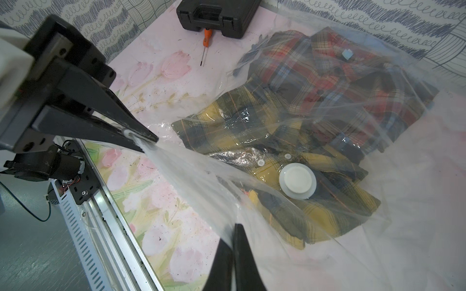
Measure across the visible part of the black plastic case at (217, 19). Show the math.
Physical span ≈ 23.8 cm
Edge pixels: (179, 19), (251, 19)
Span in the image = 251 − 179 = 72 px
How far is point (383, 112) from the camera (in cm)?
30.2
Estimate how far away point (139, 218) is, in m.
0.398
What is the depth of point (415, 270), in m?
0.275
